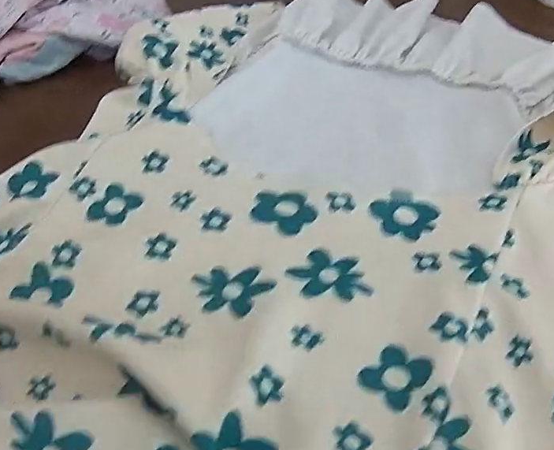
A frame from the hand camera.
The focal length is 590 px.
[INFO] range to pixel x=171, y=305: 24.3 cm.
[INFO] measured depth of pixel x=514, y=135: 31.8 cm.
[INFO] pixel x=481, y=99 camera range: 35.6 cm.
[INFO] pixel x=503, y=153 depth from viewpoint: 31.2 cm.
